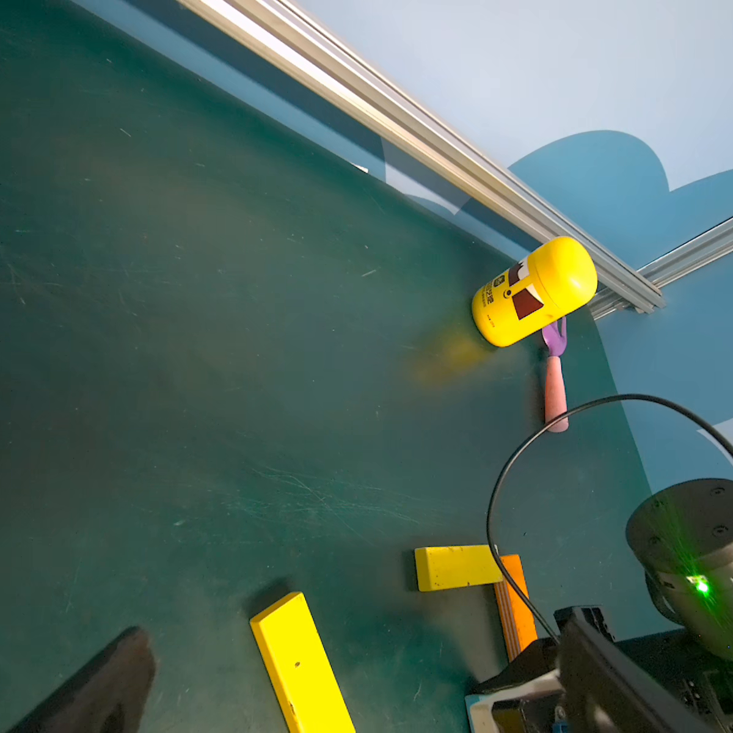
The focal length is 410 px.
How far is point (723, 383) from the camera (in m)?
0.590
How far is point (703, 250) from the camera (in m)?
0.597
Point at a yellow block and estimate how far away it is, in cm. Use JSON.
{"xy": [287, 639], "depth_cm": 22.2}
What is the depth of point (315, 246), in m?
0.345
